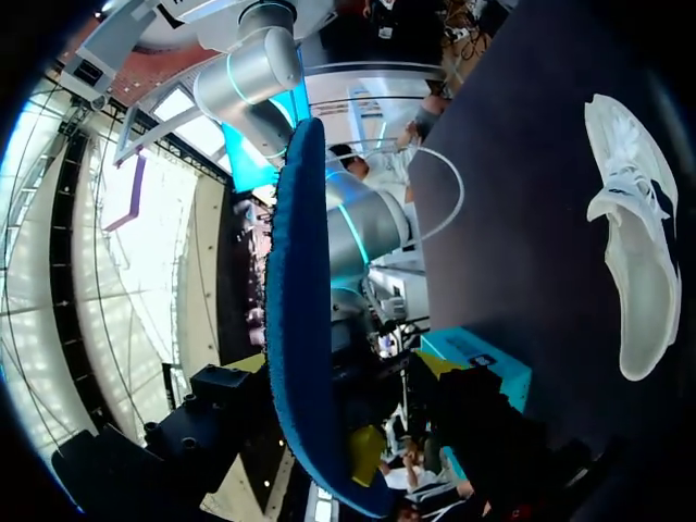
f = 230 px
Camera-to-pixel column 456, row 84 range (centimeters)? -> 127
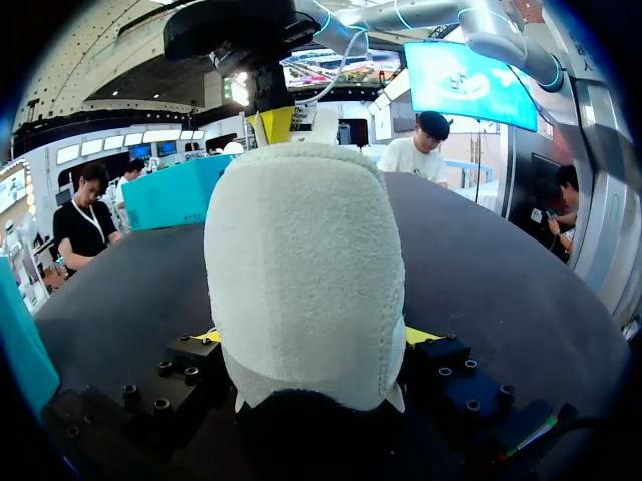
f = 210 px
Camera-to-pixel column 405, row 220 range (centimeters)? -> 34
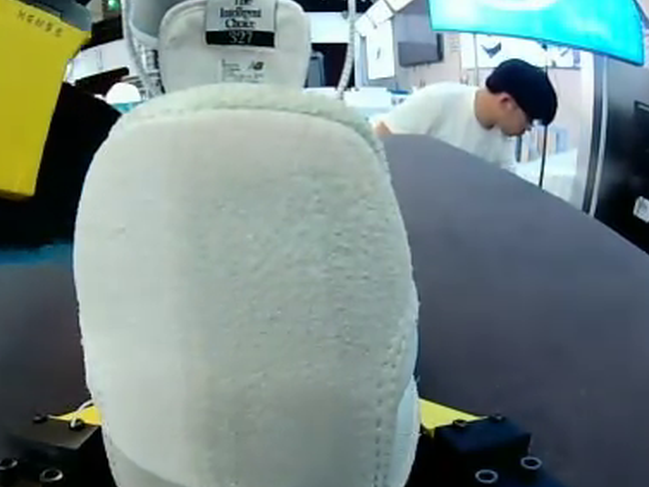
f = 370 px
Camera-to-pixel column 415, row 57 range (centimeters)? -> 520
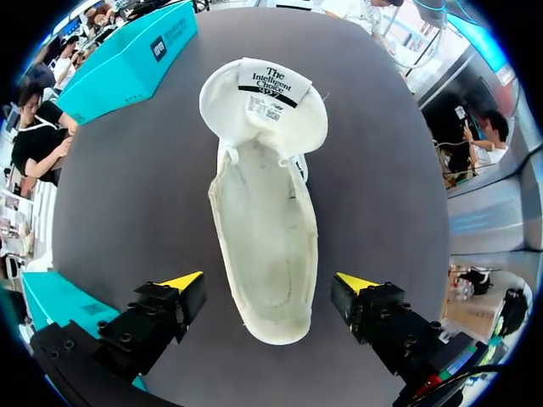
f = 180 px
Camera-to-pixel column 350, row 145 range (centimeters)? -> 25
